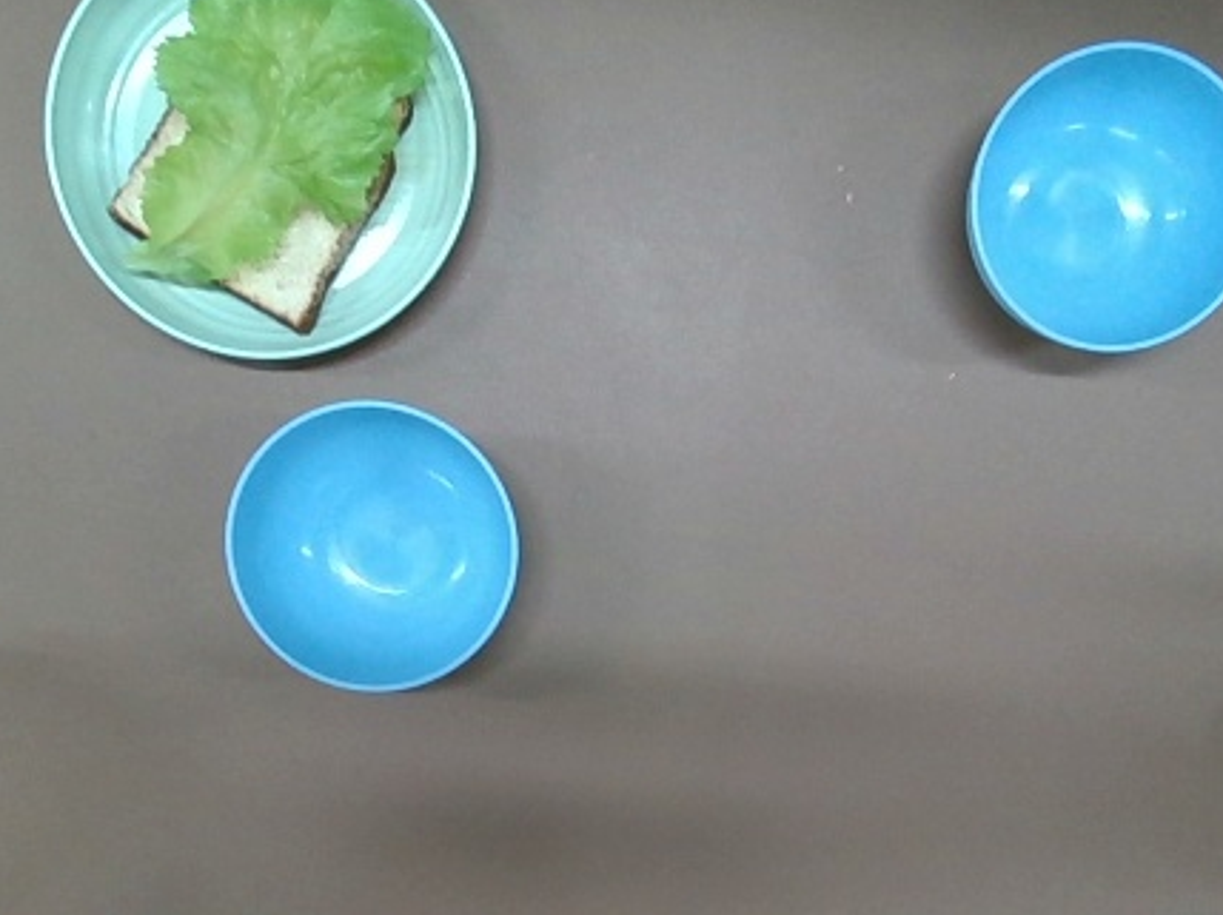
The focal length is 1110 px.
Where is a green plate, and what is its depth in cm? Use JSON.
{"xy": [104, 106], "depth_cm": 52.2}
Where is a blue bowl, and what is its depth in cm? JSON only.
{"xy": [1116, 192], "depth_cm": 53.4}
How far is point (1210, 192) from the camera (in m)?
0.52
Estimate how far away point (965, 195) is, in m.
0.54
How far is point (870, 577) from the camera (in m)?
0.57
